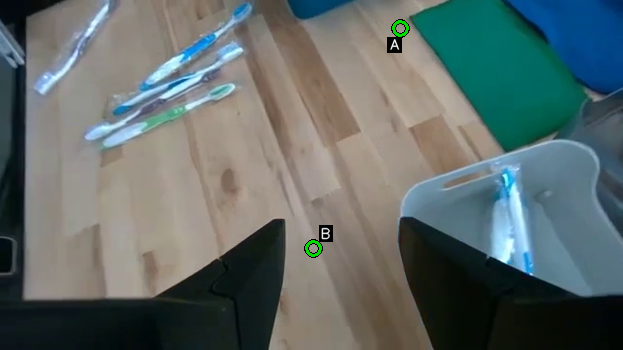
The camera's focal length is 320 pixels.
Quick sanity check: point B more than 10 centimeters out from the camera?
Yes
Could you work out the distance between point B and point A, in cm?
27.9 centimeters
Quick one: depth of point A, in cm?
37.8 centimeters
